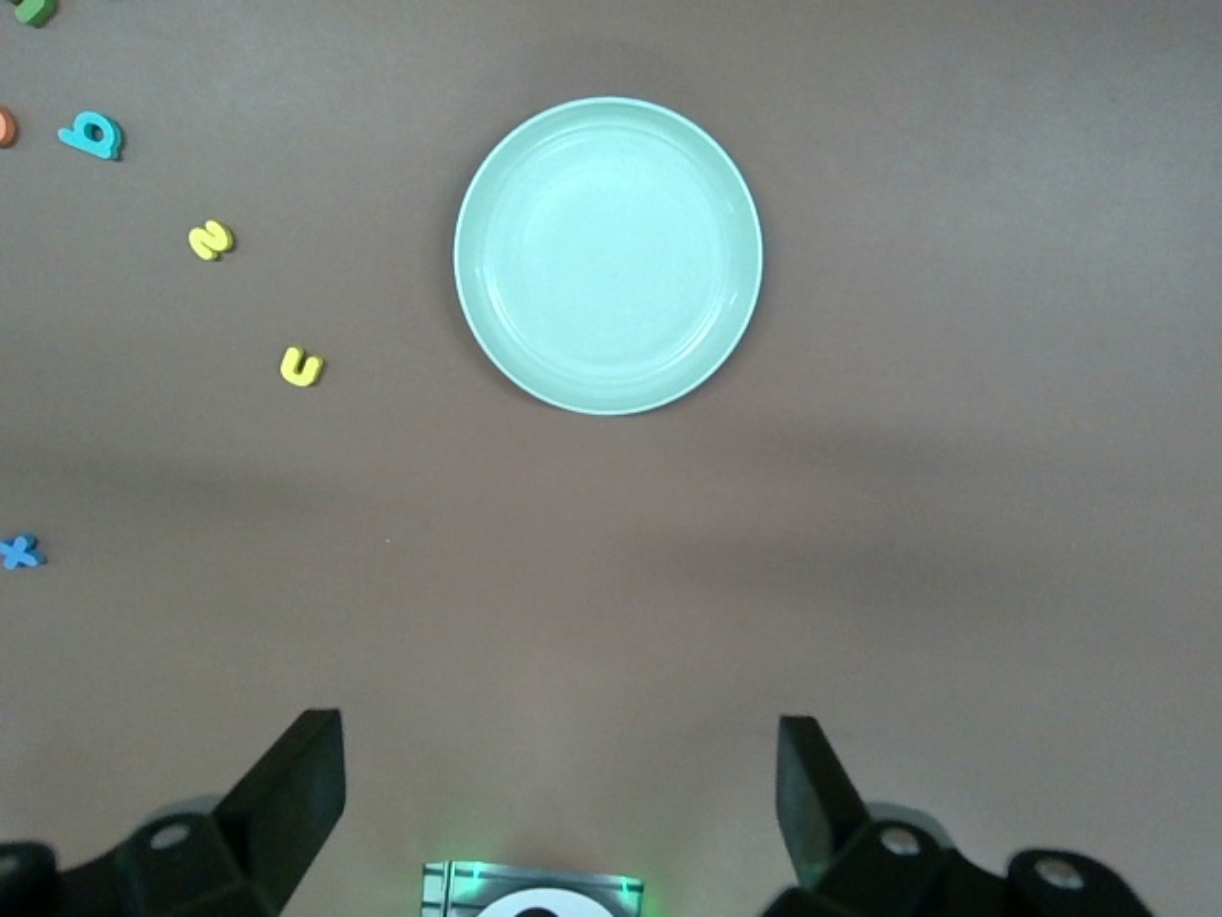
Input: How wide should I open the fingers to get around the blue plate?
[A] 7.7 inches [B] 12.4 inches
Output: A
